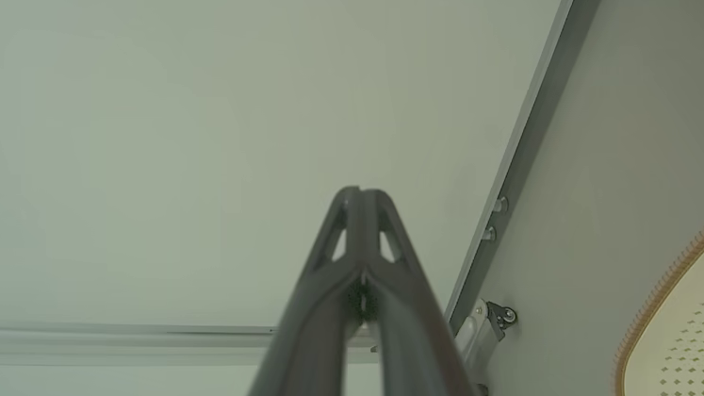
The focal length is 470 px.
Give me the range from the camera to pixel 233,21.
The z-distance from the camera to pixel 233,21 is 27.3 in.
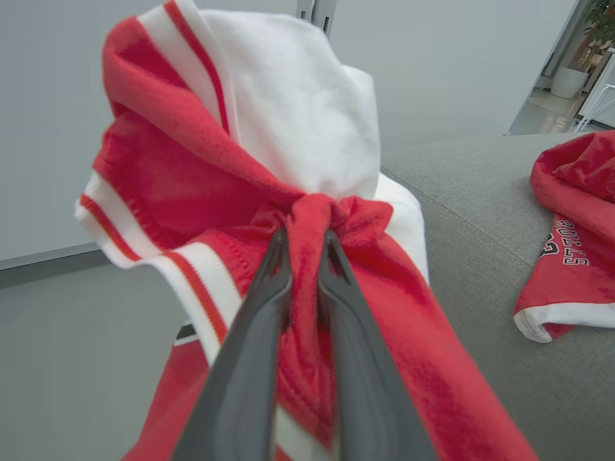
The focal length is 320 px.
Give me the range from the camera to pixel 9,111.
The z-distance from the camera to pixel 9,111 is 15.5 in.
